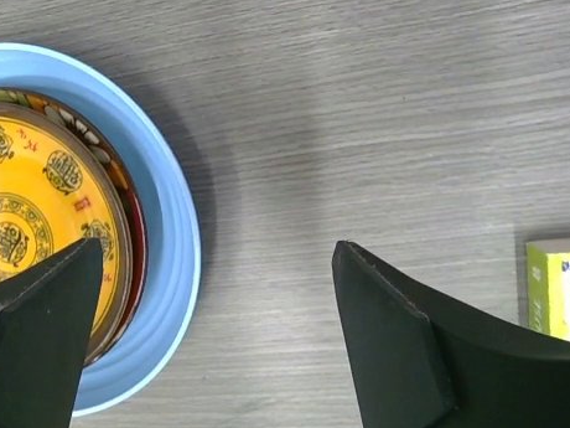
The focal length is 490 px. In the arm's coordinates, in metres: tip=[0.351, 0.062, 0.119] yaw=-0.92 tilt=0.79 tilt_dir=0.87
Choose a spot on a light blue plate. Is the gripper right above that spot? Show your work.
Light blue plate: pixel (149, 343)
Going straight down, the gripper lands at: (260, 208)
Error right in the picture ≈ -0.057 m
Error up in the picture ≈ -0.073 m
Picture right, in the arm's axes = (cos(yaw), sin(yaw)) = (cos(-0.92), sin(-0.92)) = (0.606, -0.796)
Picture up, in the arm's axes = (-sin(yaw), cos(yaw)) = (0.796, 0.606)
Move = error right × picture right + error up × picture up = -0.057 × (0.606, -0.796) + (-0.073) × (0.796, 0.606) = (-0.093, 0.001) m
New position = tip + move = (0.351, 0.062) + (-0.093, 0.001) = (0.258, 0.063) m
Length of the move = √((-0.093)² + 0.001²) = 0.093 m
Lined up (within 0.02 m)? 0.093 ≥ 0.02, so no
